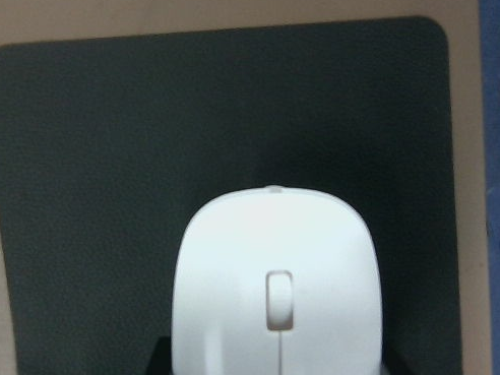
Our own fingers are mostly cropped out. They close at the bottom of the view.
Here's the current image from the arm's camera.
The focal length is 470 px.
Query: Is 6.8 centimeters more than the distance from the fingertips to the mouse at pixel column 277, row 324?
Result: yes
